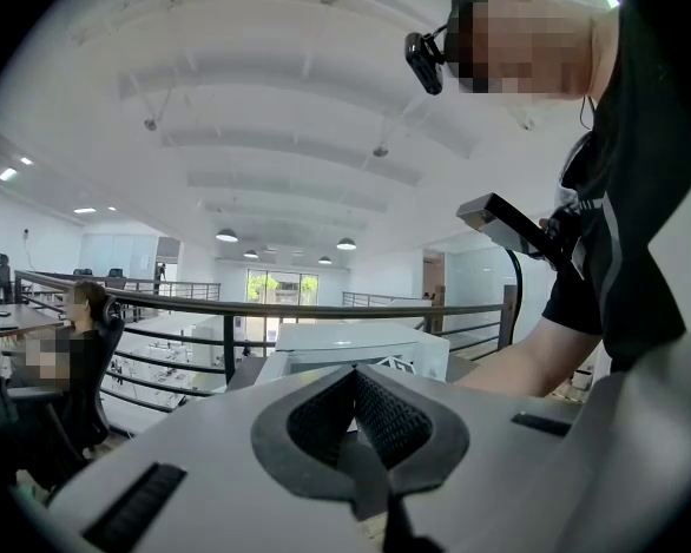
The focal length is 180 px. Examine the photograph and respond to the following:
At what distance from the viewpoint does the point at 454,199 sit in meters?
2.92

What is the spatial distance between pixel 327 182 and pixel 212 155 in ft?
8.62

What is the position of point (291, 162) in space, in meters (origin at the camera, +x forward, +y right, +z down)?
(3.336, -1.158, -2.424)

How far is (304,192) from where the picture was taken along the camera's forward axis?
13.740ft

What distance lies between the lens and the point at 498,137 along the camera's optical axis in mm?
1951

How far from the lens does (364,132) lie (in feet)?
8.52

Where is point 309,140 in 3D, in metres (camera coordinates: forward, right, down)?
(2.843, -0.698, -2.542)

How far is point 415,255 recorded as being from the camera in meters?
4.26

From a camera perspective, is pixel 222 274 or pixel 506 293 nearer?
pixel 506 293

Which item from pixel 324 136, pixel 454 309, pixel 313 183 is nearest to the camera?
pixel 454 309

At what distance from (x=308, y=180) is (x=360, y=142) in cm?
160.9

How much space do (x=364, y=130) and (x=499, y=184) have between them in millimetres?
2462

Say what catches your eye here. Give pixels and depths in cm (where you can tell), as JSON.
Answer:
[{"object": "microwave", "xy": [346, 343]}, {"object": "dark metal railing", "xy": [216, 308], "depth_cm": 78.2}]

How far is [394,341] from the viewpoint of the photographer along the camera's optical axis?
0.46 m

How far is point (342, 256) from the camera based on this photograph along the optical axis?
6016 millimetres

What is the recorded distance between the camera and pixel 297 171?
3.62 meters

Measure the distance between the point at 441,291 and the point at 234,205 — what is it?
18.614 ft

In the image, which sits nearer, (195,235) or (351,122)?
(351,122)
